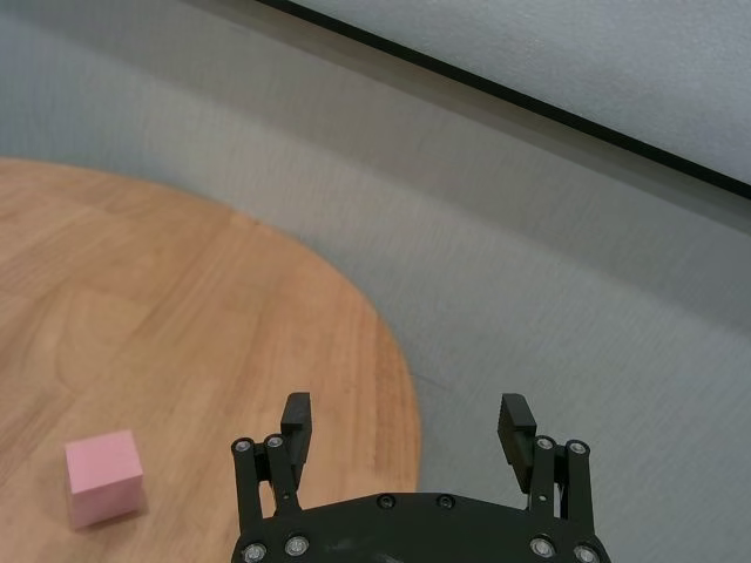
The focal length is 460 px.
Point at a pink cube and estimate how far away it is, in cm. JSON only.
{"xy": [106, 472], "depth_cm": 22.3}
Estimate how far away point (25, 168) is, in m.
0.51
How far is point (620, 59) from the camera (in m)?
0.41
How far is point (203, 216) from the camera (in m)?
0.55
